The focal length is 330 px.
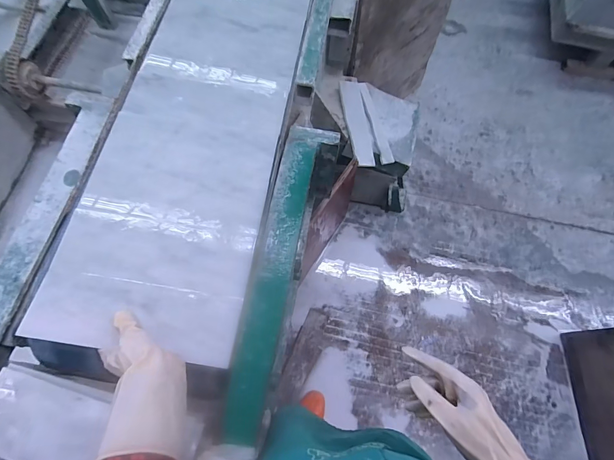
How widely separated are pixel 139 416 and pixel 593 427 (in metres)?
1.36

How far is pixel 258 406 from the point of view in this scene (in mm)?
480

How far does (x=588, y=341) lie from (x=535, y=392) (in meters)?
0.24

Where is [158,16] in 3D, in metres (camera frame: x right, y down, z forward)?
(-0.321, -0.460, 0.713)

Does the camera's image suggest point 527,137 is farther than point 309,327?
Yes

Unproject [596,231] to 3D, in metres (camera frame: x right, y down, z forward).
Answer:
(1.195, 0.006, 1.375)

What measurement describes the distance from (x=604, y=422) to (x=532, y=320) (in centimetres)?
33.7

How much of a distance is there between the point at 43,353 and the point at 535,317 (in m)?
1.45

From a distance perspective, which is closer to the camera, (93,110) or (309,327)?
(93,110)

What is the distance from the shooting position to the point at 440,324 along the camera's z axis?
1.22m

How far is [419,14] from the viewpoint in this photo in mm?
1175

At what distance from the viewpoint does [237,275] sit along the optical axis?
525mm

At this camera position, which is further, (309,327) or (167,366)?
(309,327)

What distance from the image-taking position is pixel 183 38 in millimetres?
694

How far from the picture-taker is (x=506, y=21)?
1769 millimetres

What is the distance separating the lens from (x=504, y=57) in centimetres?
166.2

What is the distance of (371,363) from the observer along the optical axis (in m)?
1.17

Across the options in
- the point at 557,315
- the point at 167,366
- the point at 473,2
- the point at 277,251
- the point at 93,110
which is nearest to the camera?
the point at 167,366

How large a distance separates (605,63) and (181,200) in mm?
2058

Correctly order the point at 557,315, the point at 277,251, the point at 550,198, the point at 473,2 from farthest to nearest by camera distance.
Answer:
the point at 473,2 > the point at 550,198 > the point at 557,315 > the point at 277,251

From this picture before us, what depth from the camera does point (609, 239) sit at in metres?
1.36

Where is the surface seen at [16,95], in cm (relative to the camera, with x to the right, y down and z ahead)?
(-107.8, -49.9, 122.6)

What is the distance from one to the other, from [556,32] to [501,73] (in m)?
0.25
